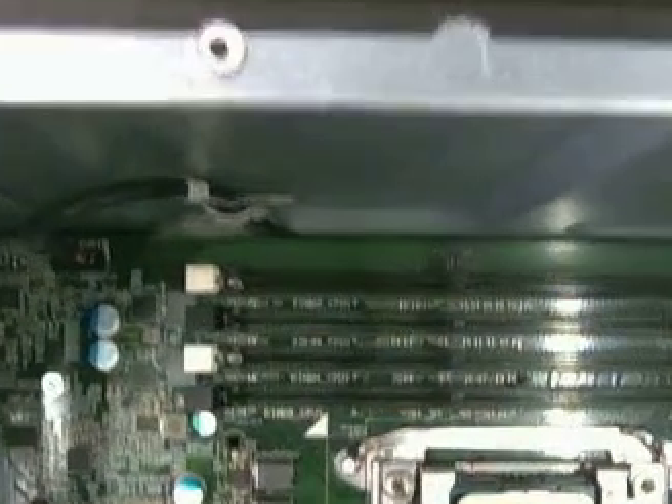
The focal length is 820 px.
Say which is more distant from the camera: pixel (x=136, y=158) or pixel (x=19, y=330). pixel (x=19, y=330)
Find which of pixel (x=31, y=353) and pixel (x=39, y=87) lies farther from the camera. pixel (x=31, y=353)
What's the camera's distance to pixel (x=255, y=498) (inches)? around 8.6 inches
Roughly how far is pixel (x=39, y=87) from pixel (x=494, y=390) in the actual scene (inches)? around 7.0 inches
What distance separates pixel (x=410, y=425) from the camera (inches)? around 8.9 inches
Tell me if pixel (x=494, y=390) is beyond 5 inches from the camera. yes
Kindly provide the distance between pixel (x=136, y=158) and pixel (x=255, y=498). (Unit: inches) around 4.3 inches
